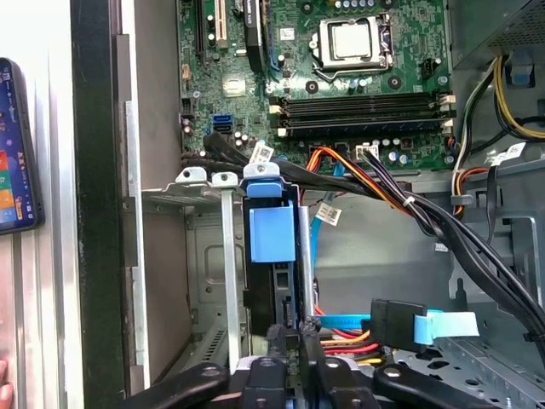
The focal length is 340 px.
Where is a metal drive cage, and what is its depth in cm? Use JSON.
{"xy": [197, 255], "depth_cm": 31.5}
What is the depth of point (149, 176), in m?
0.221
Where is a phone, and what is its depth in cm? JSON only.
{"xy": [16, 145], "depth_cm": 31.6}
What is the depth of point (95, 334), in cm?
14.4
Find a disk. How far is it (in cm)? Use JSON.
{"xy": [270, 235], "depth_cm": 16.1}
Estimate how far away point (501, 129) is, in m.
0.305
